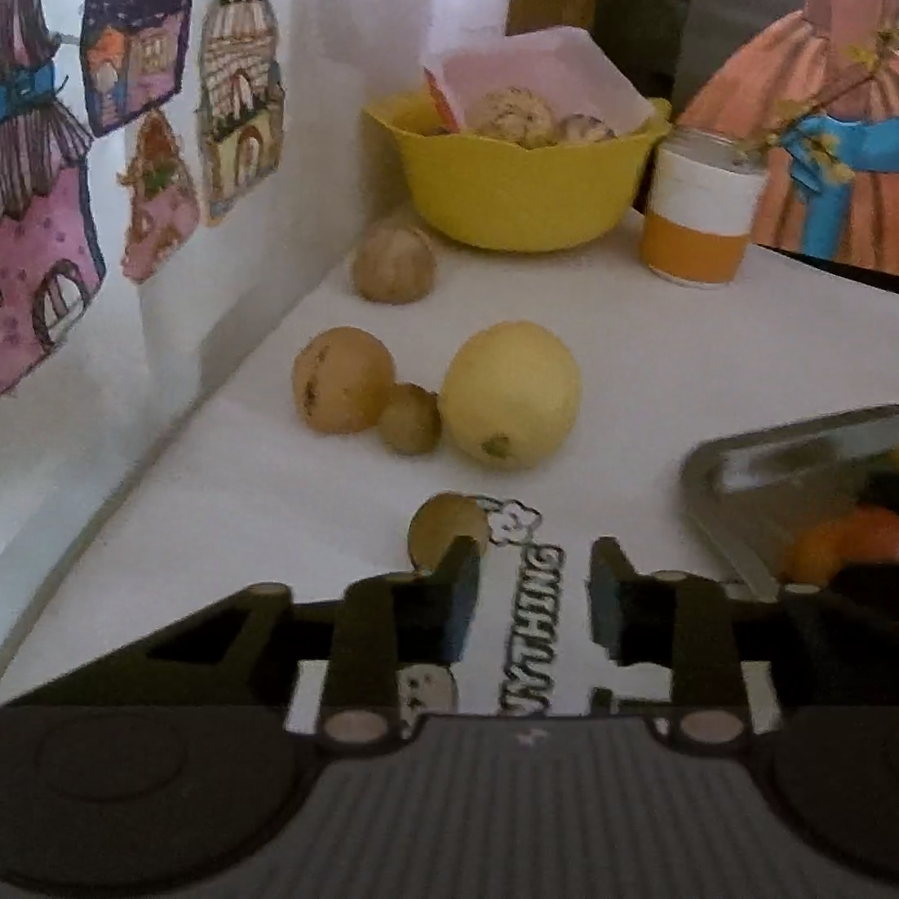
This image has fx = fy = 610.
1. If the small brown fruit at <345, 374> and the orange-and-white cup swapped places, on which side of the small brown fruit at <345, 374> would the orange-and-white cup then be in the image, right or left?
left
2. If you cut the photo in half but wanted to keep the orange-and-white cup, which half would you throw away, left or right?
left
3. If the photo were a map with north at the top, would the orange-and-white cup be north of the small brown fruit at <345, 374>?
yes
